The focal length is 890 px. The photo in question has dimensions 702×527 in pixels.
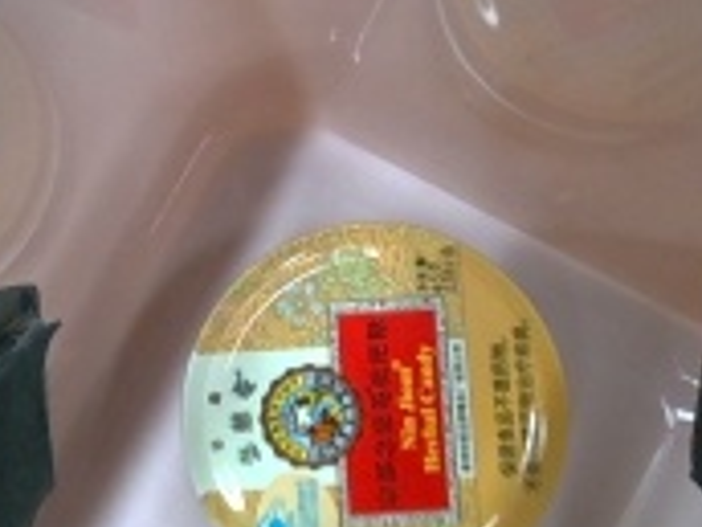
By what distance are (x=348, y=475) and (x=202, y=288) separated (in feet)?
0.169

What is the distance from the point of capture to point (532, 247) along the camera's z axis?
0.194m

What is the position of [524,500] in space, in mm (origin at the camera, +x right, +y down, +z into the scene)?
(31, 43, 163)

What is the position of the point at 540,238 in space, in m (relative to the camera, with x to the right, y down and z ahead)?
(0.040, -0.005, 0.193)

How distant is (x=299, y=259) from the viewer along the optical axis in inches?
6.56

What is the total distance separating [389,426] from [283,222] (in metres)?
0.051

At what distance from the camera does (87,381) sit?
0.578 feet

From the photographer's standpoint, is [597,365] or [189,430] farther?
[597,365]

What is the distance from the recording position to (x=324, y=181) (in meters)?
0.190

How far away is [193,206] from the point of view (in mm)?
186

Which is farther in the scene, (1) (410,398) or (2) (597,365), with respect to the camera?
(2) (597,365)

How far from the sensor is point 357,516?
0.525ft

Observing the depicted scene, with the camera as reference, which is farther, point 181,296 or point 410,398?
point 181,296

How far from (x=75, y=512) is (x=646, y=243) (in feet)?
0.415

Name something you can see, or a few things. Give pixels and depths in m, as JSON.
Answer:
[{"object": "round gold candy tin", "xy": [377, 414], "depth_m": 0.163}]

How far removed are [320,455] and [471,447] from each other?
0.028 m

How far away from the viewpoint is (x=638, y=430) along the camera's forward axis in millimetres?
191

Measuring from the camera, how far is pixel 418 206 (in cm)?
19.3
